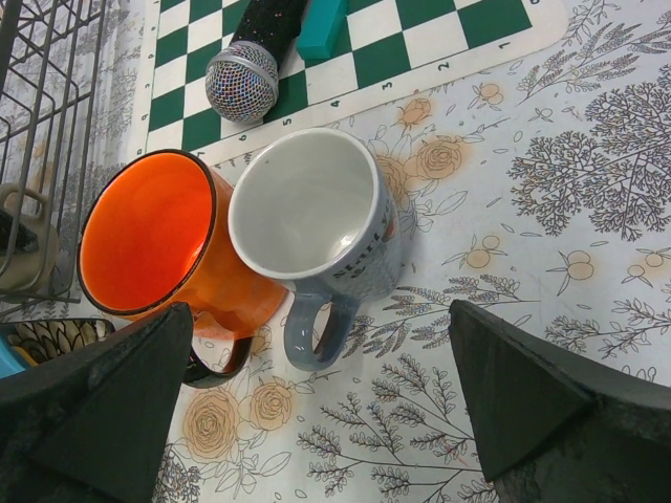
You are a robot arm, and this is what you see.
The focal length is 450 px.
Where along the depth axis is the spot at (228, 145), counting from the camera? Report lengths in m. 0.340 meters
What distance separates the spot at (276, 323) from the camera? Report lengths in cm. 27.1 centimeters
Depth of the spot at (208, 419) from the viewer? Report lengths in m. 0.265 meters
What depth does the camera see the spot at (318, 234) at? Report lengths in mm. 241 millimeters
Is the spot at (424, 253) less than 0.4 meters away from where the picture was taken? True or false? True
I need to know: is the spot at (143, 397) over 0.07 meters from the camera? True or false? True
